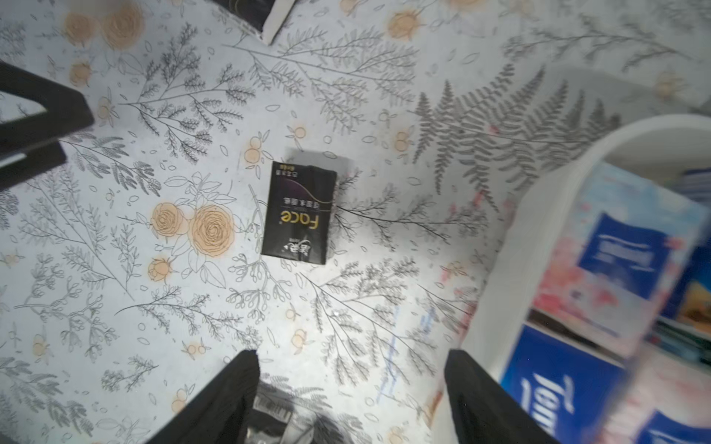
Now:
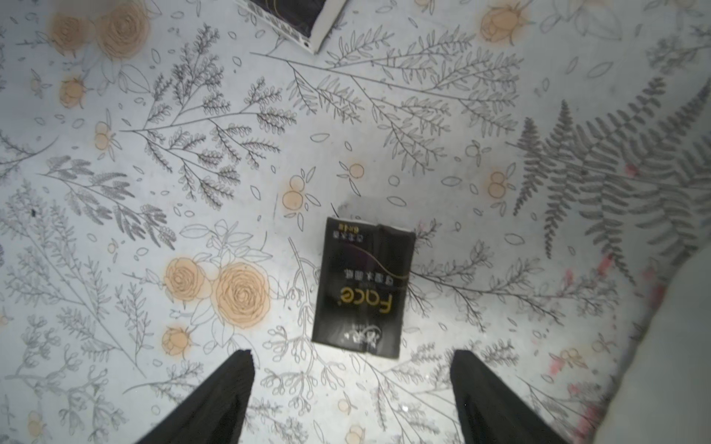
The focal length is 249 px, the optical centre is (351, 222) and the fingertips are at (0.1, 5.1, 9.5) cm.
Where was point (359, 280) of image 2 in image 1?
[294, 204]
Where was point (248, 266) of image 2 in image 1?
[217, 207]
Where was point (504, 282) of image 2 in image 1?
[407, 214]
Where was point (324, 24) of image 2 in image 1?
[274, 23]
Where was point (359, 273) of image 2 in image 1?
[295, 200]
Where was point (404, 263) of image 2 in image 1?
[327, 192]
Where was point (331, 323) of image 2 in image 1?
[274, 238]
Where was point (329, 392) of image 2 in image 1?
[279, 304]
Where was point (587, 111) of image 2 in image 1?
[462, 87]
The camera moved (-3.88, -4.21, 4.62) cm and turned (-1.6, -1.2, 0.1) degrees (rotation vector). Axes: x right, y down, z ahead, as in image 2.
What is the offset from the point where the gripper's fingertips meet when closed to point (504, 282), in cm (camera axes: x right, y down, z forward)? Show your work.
Match in image 1: (407, 214)
Lens distortion: small
Corrected for the turn = (407, 214) rotated by (1.6, 1.2, -0.1) degrees = (413, 207)
Shift in x = 413 - 504 = -91 px
Pixels from centre = 413 - 351 = 62 px
Depth = (focal length · move right - pixels from centre · move ahead) / shift = (249 · (-3.88) - 62 · 4.62) / (-91) = (-966.12 - 286.44) / (-91) = -1252.56 / (-91) = 13.8 cm
Right of the camera ≈ 8.5 cm
Down from the camera ≈ 3.1 cm
From the fingertips = (right, down, depth) - fingertips = (8.5, 3.1, 13.8) - (0.1, 5.1, 9.5) = (8.4, -2.0, 4.3) cm
Between the fingers? no
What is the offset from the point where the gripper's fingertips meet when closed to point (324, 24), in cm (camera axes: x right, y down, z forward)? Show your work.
Match in image 1: (274, 23)
Lens distortion: small
Corrected for the turn = (274, 23) rotated by (1.6, 1.2, -0.1) degrees = (278, 13)
Shift in x = 278 - 324 = -46 px
Pixels from centre = 278 - 351 = -73 px
Depth = (focal length · move right - pixels from centre · move ahead) / shift = (249 · (-3.88) - (-73) · 4.62) / (-46) = (-966.12 - (-337.26)) / (-46) = -628.86 / (-46) = 13.7 cm
Right of the camera ≈ -1.5 cm
Down from the camera ≈ -10.2 cm
From the fingertips = (right, down, depth) - fingertips = (-1.5, -10.2, 13.7) - (0.1, 5.1, 9.5) = (-1.6, -15.3, 4.2) cm
Between the fingers? no
